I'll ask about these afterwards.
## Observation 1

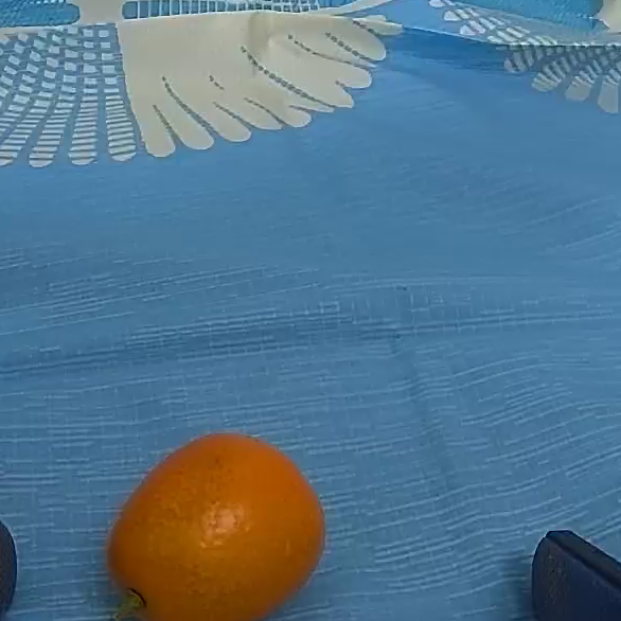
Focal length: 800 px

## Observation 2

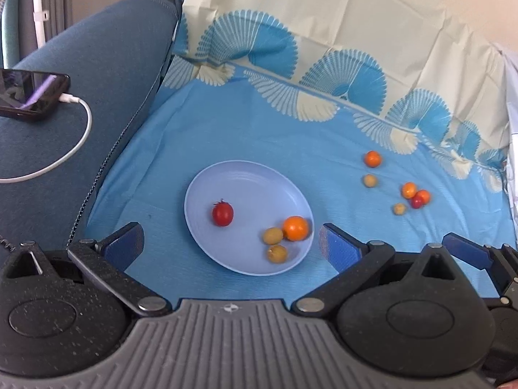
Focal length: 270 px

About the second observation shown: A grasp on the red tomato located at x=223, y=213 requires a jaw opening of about 30 millimeters.
